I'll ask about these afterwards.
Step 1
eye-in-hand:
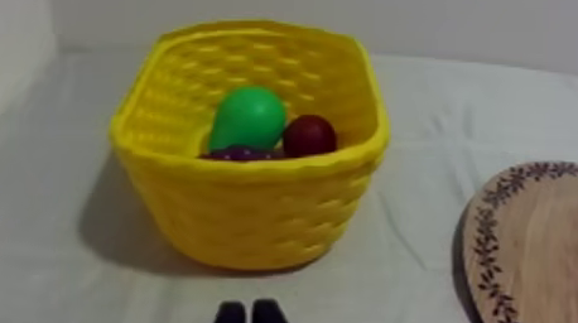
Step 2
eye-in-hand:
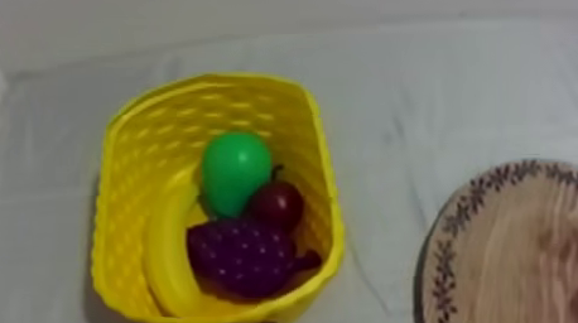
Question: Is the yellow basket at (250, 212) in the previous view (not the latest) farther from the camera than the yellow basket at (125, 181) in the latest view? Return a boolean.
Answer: false

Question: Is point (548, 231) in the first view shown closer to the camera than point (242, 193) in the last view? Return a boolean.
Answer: true

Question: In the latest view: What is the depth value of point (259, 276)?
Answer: 39.4 cm

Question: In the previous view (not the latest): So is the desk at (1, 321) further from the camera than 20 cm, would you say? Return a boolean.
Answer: true

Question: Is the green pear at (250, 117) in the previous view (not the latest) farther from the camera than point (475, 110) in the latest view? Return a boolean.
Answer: false

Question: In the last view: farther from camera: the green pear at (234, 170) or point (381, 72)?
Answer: point (381, 72)

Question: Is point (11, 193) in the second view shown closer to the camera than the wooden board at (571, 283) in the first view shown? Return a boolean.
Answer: false

